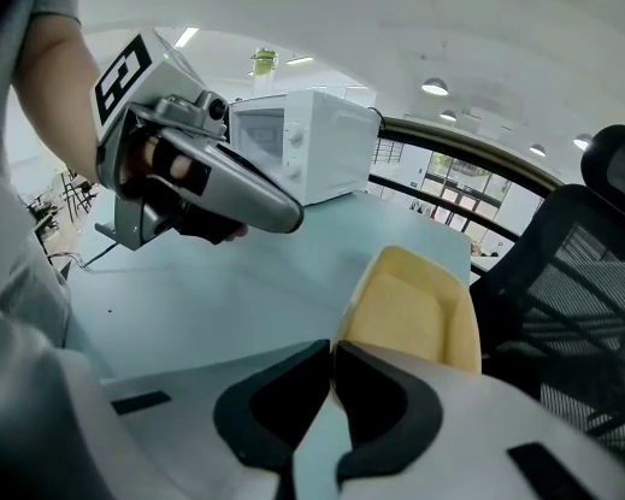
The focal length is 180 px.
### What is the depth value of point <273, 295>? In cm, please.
The depth is 22.3 centimetres.

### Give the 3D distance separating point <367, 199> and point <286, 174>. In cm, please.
Close to 26.8 centimetres.

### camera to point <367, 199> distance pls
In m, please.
It's 0.526 metres away.

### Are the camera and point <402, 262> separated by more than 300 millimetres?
no

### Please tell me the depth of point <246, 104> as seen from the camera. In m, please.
That's 0.449 metres.

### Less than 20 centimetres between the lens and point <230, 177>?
yes

